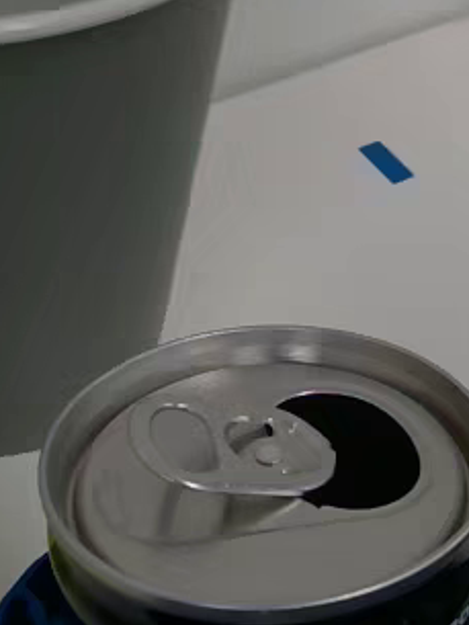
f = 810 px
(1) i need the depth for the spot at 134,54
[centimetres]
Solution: 20.6
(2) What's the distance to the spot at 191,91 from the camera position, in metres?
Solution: 0.252
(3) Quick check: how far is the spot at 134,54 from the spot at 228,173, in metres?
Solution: 0.283
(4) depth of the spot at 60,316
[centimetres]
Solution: 28.7
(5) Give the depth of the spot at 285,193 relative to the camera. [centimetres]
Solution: 48.2
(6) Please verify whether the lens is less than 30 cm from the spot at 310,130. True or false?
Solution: false
